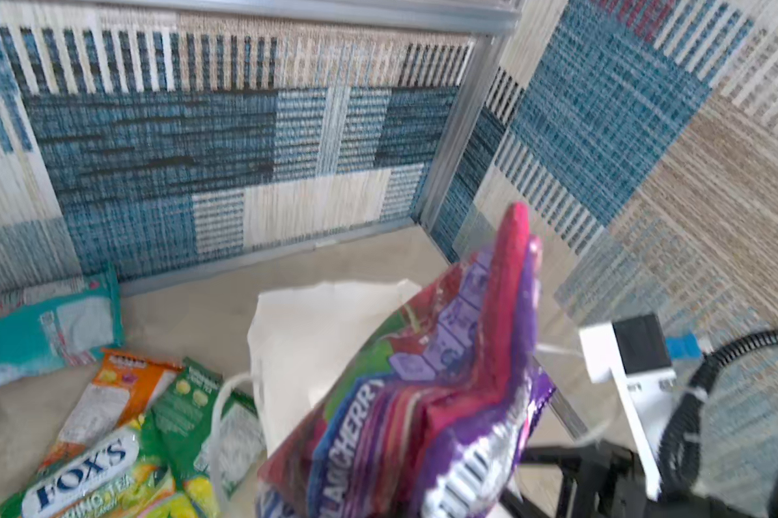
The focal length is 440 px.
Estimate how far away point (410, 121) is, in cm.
71.7
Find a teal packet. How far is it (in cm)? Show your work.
Location: (45, 327)
Opposite edges: (30, 287), (52, 371)
Size in pixels = √((52 − 30)² + (371 − 287)²) = 87 px
True size ≈ 10.5 cm
Distance from the camera = focal length × true size ÷ size in pixels = 440 × 10.5 ÷ 87 = 53.1 cm
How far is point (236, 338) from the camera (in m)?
0.59
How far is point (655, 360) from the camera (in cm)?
25.5
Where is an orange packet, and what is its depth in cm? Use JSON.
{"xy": [132, 379], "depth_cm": 49.9}
